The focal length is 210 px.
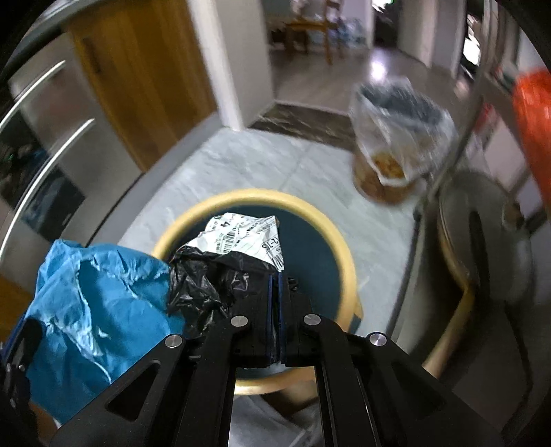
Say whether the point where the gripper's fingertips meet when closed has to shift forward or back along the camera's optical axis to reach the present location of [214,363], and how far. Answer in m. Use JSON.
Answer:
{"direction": "back", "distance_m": 0.075}

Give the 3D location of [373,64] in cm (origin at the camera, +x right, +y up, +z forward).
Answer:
(94.2, 158.3, 143.4)

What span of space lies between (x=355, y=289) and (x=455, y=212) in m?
0.274

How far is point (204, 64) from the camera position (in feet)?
2.000

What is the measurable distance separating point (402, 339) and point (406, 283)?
0.634 ft

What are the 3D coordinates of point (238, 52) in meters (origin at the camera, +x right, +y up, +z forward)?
(-0.142, 0.675, 0.598)

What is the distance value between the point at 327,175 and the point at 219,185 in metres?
0.357

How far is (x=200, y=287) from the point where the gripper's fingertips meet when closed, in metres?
0.057

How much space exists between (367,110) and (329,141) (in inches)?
15.98

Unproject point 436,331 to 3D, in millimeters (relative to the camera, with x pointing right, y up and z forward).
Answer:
(304, -197, 280)

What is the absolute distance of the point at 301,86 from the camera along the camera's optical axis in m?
1.092

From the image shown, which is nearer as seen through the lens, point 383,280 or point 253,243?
point 253,243

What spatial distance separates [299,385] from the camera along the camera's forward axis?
35.3 centimetres

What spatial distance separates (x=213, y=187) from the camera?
68.4 centimetres

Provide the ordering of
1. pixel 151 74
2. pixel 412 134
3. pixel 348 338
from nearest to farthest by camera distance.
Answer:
pixel 348 338
pixel 412 134
pixel 151 74

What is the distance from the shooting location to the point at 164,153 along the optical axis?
67.1 centimetres

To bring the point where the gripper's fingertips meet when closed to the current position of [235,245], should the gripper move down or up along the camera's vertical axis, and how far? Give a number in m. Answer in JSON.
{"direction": "up", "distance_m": 0.024}

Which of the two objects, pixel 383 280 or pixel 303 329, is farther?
pixel 383 280

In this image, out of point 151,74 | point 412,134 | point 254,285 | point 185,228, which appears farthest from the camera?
point 151,74

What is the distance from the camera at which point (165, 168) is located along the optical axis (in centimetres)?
70.6

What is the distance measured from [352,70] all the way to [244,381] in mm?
1933

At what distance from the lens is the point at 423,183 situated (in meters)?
0.604

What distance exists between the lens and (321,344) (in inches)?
2.50

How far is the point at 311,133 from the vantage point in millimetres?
791

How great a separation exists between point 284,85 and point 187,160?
0.805 m

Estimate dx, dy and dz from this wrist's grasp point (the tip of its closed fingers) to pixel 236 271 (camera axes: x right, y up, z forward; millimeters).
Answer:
(-28, 7, 11)

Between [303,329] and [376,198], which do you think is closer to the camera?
[303,329]
